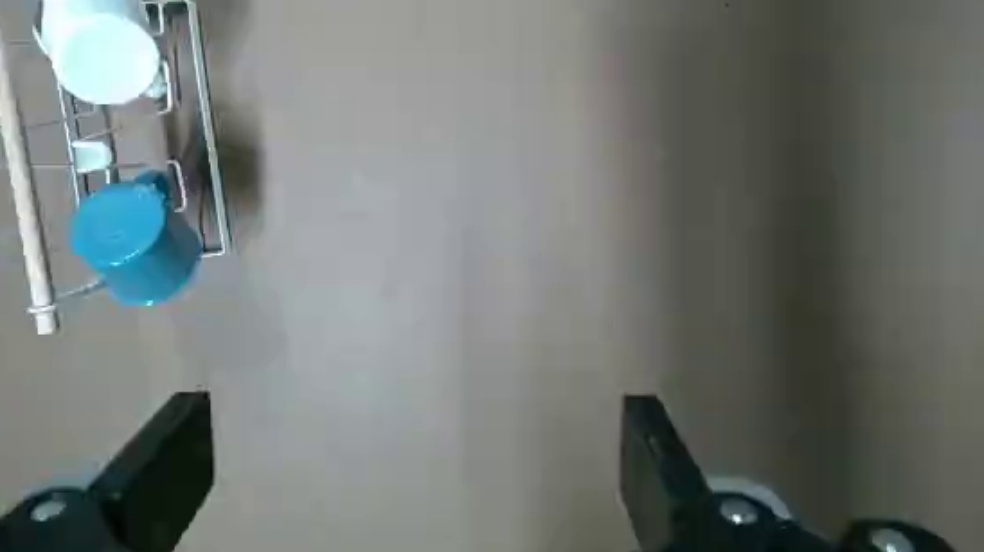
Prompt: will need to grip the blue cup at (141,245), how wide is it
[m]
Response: 0.071

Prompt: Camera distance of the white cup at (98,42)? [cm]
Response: 45.2

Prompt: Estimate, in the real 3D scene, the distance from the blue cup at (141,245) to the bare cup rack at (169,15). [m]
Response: 0.235

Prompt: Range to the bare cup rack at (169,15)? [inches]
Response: 24.0

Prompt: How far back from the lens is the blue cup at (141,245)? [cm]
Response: 47.5

